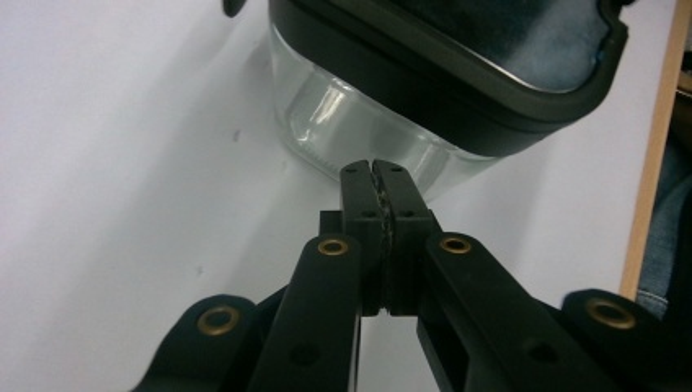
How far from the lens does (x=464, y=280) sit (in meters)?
0.07

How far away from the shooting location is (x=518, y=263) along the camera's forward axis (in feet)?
0.49

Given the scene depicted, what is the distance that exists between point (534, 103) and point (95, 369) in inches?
5.88

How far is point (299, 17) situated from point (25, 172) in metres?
0.12

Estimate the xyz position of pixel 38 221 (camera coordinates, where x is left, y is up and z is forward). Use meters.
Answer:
(0.109, -0.009, 0.124)

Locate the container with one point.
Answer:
(359, 129)

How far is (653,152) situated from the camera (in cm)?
17.5

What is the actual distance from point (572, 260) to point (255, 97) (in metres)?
0.15

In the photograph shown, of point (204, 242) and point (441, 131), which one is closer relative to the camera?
point (441, 131)

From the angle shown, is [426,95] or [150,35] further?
[150,35]

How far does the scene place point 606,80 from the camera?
70 millimetres

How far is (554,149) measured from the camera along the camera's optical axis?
165mm

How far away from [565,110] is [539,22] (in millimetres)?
18

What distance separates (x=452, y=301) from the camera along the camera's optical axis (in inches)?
2.50

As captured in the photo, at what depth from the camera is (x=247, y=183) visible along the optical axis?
0.14m

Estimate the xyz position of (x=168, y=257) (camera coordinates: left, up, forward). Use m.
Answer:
(0.064, -0.022, 0.128)

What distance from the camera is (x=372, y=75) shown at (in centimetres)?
8.1

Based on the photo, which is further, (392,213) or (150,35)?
(150,35)
